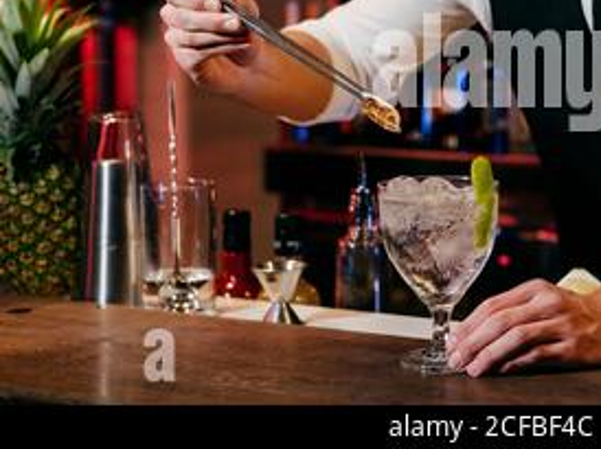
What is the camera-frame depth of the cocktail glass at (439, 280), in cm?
145.4
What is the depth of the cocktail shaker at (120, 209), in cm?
194.7
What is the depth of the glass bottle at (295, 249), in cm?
202.0
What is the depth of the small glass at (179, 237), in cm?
196.6
